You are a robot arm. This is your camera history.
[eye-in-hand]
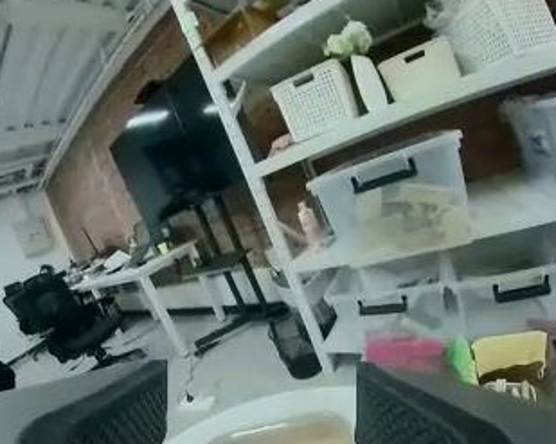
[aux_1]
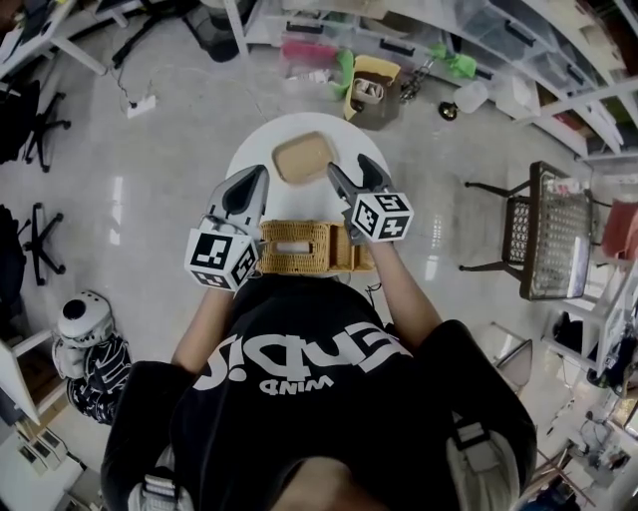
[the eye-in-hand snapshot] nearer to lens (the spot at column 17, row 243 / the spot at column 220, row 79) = spot at column 220, row 79
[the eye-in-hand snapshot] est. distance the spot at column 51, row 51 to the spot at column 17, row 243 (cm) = 333
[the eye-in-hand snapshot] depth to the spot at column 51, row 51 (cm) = 175
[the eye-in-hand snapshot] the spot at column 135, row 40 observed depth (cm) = 184
